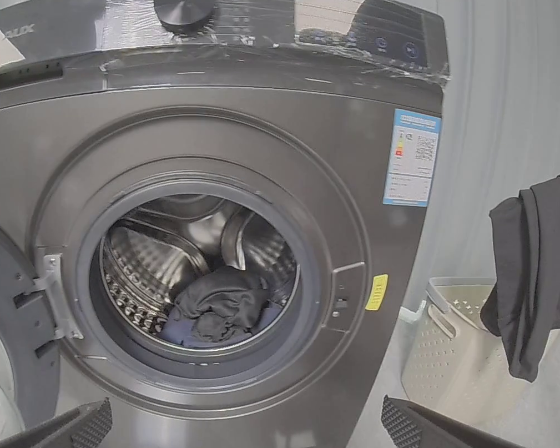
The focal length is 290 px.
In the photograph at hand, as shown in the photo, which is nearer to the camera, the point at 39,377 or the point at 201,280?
the point at 39,377

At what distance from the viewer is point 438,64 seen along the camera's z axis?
297 mm

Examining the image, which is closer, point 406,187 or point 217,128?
point 217,128

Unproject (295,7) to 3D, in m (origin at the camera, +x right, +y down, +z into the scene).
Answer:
(0.022, -0.222, 0.261)

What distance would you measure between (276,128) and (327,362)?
1.125ft

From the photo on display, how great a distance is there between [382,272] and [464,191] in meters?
0.96

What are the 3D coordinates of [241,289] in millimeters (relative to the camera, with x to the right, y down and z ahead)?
(-69, 120, 514)

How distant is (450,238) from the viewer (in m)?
1.14

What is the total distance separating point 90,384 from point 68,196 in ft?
0.98

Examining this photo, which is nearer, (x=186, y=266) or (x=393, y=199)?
(x=393, y=199)

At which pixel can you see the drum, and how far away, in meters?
(142, 250), 0.624 meters

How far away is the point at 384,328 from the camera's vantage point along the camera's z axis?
1.342 ft

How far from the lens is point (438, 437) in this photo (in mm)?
62

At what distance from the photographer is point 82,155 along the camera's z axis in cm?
27.1

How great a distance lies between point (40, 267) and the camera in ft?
0.96

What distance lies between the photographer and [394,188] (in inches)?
13.44

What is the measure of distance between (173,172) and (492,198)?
4.290 feet

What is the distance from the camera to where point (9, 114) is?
22.9 cm
